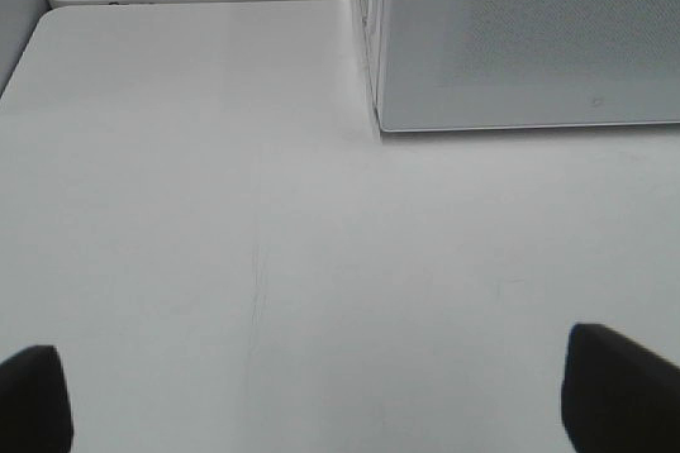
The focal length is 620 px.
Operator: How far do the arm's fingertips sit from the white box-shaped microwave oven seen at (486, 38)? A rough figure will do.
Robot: Roughly 39 centimeters.
